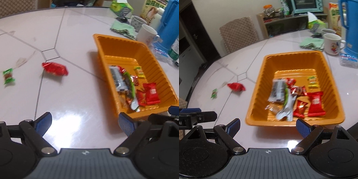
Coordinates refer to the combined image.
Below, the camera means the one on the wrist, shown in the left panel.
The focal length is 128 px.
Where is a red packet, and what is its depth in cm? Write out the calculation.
Pixel: (55, 68)
Opposite edges: (42, 65), (68, 72)
Size in pixels = √((68 − 42)² + (72 − 65)²) = 27 px
Real size ≈ 7.0 cm
Distance = focal length × real size ÷ size in pixels = 128 × 7.0 ÷ 27 = 33.2 cm
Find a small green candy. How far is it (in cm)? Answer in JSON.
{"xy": [8, 76], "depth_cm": 28.0}
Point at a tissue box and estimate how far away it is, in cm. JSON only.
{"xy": [121, 7], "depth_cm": 66.7}
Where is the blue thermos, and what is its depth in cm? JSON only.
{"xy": [176, 18], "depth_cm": 42.9}
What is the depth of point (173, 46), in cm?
46.4
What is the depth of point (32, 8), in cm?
98.8
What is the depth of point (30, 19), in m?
0.490
